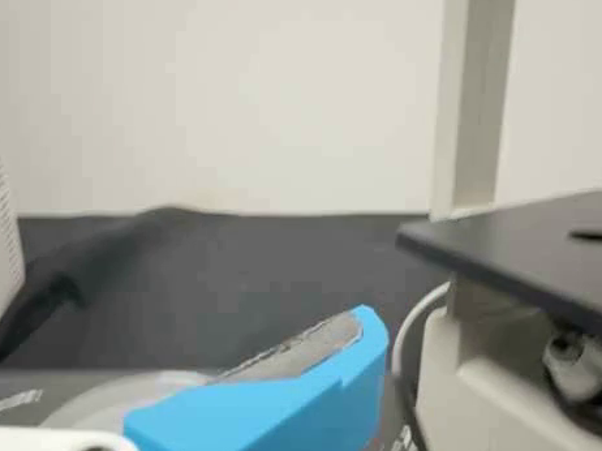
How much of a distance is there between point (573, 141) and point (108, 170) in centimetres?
93.7

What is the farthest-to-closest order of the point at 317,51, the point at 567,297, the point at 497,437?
the point at 317,51 → the point at 497,437 → the point at 567,297

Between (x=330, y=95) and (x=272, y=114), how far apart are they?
0.120 m

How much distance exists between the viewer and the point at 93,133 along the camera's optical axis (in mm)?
1208

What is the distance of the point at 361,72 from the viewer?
1112 mm

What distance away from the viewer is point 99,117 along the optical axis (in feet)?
3.924

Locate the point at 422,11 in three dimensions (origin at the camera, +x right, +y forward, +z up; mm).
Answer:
(225, 1073, 395)

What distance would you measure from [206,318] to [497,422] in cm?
46.9

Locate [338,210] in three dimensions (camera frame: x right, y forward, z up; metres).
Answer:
(0.079, 1.204, 0.032)

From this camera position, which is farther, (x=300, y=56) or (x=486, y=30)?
(x=300, y=56)

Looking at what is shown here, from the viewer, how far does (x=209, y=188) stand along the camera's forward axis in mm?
1216

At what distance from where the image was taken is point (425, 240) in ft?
1.118

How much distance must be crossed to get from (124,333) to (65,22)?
72.5cm

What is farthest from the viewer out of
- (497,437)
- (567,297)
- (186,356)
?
(186,356)

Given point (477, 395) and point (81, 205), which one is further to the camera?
point (81, 205)

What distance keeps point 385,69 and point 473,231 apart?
813 millimetres

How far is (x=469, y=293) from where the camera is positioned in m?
0.394

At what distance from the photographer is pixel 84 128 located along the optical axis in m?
1.208

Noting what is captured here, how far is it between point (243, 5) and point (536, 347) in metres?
0.900

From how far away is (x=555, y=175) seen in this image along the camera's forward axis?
3.623ft

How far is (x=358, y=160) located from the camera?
45.86 inches

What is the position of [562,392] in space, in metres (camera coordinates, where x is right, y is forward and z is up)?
(0.146, 0.316, -0.094)
